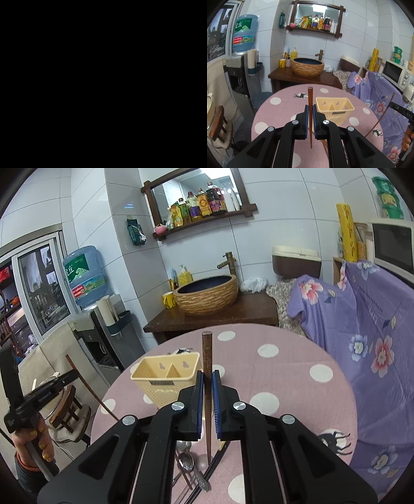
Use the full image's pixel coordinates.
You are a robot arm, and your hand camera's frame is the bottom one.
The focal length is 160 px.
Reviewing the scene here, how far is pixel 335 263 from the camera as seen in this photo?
74.9cm

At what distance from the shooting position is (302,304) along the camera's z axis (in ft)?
1.840

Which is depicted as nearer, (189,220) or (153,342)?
(189,220)

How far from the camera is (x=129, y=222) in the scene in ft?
2.513

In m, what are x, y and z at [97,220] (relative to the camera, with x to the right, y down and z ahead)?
(-0.740, -0.775, 0.662)

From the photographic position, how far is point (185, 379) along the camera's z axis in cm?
25.9

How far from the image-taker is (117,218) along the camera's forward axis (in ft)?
2.224

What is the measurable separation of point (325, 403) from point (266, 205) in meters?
1.101

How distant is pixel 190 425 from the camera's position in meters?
0.069

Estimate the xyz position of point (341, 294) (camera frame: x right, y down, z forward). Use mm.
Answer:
(619, -189, 525)

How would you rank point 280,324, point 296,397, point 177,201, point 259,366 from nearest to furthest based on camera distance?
point 296,397 → point 259,366 → point 280,324 → point 177,201

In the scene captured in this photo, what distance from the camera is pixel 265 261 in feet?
3.116

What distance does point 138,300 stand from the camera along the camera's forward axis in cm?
94.0

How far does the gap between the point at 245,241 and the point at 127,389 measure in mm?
1068

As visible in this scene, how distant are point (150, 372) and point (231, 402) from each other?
0.307 metres

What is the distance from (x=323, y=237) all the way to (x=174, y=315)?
3.831 feet

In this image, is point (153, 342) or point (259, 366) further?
point (153, 342)
